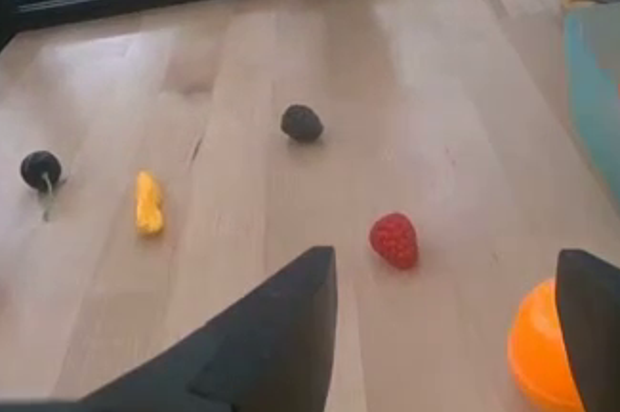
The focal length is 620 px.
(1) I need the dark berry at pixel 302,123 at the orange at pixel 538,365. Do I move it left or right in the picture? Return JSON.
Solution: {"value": "right"}
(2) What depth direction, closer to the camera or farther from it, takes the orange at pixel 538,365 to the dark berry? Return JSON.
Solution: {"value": "farther"}
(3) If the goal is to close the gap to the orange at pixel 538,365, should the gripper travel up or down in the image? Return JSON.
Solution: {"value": "down"}
